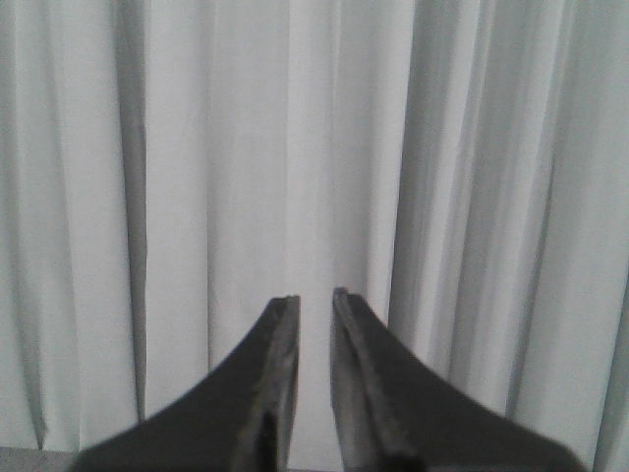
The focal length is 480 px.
Find the real distance, not the image one, between the surface at 312,179 and the surface at 154,144. (Unit: millimetres) -> 197 mm
What depth would a depth sensor at the camera report for the surface at 409,282, in millimetres? -> 683 mm
distance from camera to the surface at 312,179, in millimetres? -> 614 mm
is the surface at 464,17 closer than 400 mm to the camera
(Y/N) -> N
what's the real distance the surface at 464,17 to the surface at 247,271
(Unit: millimetres) -> 432 mm
how far away is the surface at 247,271 from the camera in this shot
(Unit: millimetres) -> 656 mm
How far does the surface at 304,101 sit from the surface at 311,231, in millimetres? -> 165 mm
